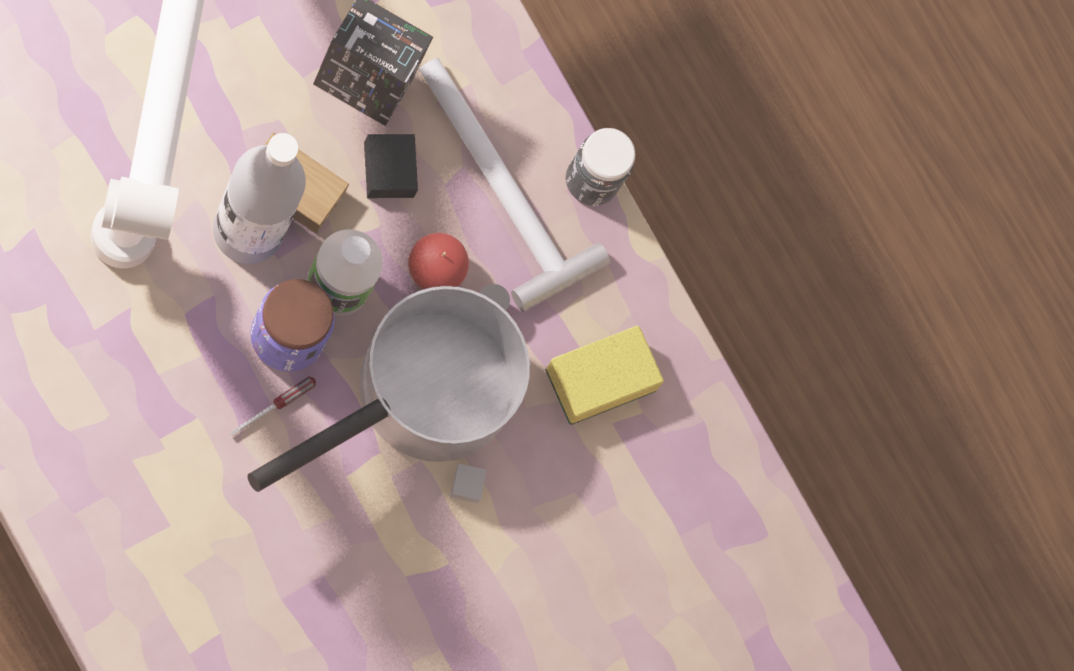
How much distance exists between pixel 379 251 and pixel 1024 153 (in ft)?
4.206

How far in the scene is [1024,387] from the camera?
19.705ft

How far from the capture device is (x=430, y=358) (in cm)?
515.5

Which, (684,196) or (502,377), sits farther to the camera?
(684,196)

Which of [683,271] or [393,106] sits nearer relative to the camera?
[393,106]

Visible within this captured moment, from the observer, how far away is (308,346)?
504.3 cm

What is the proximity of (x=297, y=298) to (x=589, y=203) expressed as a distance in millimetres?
367

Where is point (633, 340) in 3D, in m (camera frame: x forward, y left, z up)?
(5.162, -0.103, -0.005)

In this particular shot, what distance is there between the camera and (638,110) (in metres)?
6.010

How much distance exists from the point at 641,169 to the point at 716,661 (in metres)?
1.025

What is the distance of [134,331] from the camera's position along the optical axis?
5.110 metres

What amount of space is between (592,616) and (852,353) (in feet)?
3.156

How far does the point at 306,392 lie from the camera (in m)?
5.119

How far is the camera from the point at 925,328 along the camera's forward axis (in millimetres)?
6003

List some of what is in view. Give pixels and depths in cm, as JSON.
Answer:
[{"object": "sponge", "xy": [604, 375], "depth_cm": 514.6}]

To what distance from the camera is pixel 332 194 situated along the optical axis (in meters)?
5.152

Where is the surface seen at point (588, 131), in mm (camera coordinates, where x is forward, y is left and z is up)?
(5257, -56, 222)
